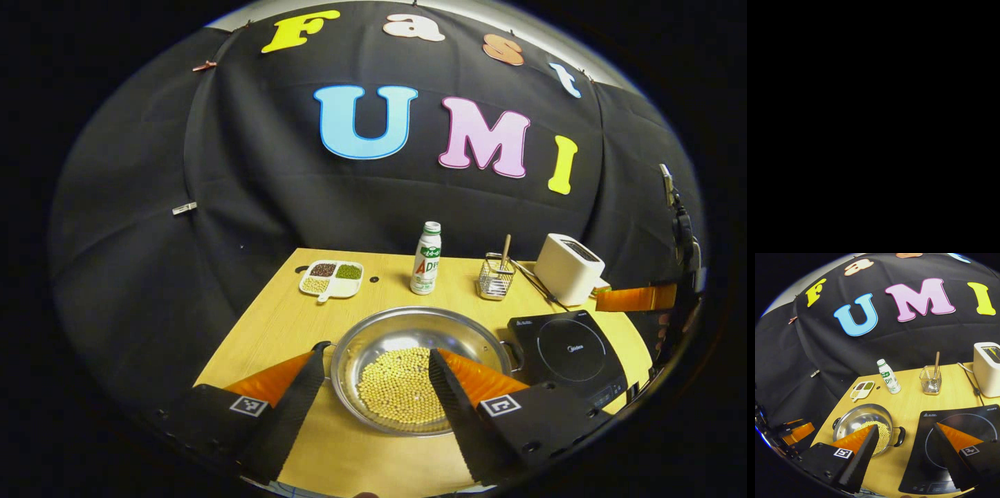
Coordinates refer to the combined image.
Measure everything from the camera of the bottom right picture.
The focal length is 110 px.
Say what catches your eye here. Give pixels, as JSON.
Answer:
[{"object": "black induction cooktop", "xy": [931, 471]}]

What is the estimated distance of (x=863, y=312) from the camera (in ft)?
2.158

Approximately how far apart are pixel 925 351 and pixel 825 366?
2.927 feet

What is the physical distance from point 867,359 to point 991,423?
0.908 metres

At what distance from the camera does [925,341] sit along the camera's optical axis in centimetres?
64.7

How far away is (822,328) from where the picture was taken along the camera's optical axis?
2.555 ft

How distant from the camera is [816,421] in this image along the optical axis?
107.0cm

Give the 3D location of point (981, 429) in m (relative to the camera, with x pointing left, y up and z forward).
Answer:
(-0.266, -0.171, 0.154)

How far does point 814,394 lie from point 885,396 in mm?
947

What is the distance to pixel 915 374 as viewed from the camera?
0.624 m

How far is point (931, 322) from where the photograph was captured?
55.2 cm

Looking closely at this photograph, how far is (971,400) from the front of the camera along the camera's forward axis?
0.959 feet

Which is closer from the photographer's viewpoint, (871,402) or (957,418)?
(957,418)

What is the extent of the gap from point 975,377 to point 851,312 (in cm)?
92.0

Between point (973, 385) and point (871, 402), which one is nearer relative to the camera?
point (973, 385)

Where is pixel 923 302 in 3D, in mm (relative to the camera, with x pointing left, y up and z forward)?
(-239, 518, 484)

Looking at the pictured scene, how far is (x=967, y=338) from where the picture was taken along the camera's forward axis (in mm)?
503
